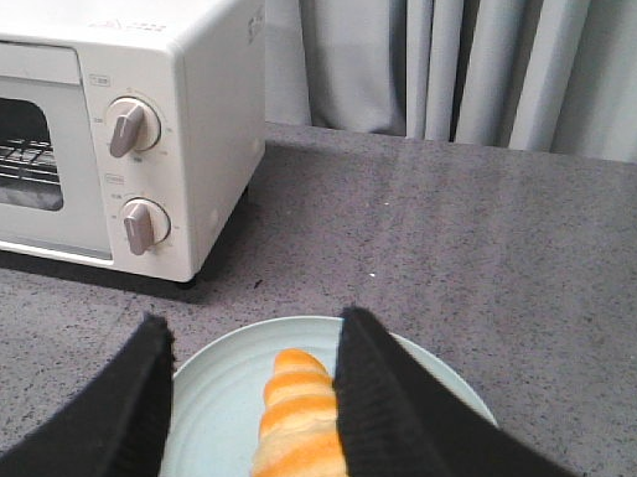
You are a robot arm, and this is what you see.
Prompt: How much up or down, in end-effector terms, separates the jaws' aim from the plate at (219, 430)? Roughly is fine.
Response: 190 mm down

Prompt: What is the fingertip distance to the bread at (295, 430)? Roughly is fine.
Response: 223 mm

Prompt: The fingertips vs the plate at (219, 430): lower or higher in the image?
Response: higher

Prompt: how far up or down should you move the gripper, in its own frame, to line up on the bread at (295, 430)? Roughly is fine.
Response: 158 mm down

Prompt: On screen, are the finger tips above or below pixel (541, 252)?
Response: below

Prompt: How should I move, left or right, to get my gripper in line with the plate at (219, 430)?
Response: left

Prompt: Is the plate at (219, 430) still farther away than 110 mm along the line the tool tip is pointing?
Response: yep

